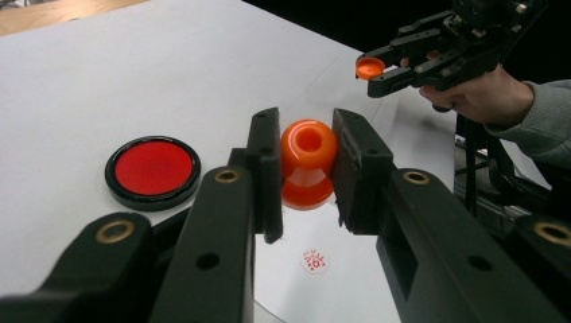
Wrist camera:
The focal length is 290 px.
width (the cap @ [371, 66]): 0.027 metres
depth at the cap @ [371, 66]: 0.282 metres
